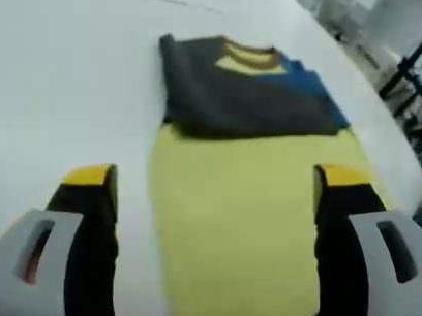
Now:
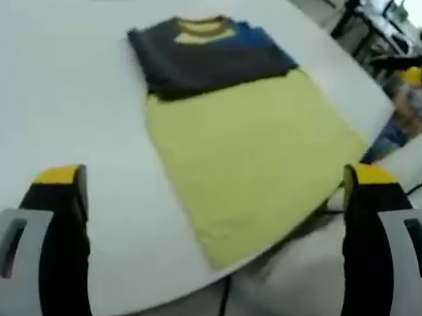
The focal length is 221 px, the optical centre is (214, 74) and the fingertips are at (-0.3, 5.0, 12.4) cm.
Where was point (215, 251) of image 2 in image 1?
out of view
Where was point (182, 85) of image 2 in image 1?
[208, 119]
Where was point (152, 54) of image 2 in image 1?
[183, 72]
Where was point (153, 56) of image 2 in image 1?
[183, 75]
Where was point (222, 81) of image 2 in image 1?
[259, 126]
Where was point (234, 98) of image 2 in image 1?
[267, 151]
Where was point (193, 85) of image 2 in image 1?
[222, 122]
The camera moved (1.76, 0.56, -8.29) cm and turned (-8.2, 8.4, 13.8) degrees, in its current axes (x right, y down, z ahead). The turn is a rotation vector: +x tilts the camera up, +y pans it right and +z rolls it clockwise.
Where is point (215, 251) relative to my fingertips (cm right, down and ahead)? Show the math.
Same point in image 1: out of view, so can't triangulate
Depth by eye ≈ 18.2 cm
Right of the camera ≈ 0.1 cm
Down from the camera ≈ 19.2 cm
From the fingertips = (right, down, depth) − fingertips = (0.1, 19.2, 18.2) − (-0.3, 5.0, 12.4) = (0.4, 14.2, 5.8) cm
Is that point where the fingertips would close? no
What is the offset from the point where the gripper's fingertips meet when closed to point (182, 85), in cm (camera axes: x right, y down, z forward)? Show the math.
Same point in image 1: (208, 119)
Lens distortion: small
Corrected for the turn = (208, 119) rotated by (8.2, -8.4, -13.8) degrees = (183, 91)
Disparity in y = 91 − 85 = 6 px, too small to triangulate
Depth by eye ≈ 32.5 cm
Right of the camera = (x − centre x) × depth / focal length = (182 − 214) × 32.5 / 221 = -4.7 cm
Down from the camera = (y − centre y) × depth / focal length = (85 − 74) × 32.5 / 221 = 1.6 cm
From the fingertips = (right, down, depth) − fingertips = (-4.7, 1.6, 32.5) − (-0.3, 5.0, 12.4) = (-4.4, -3.4, 20.1) cm
Is that point where the fingertips would close? no
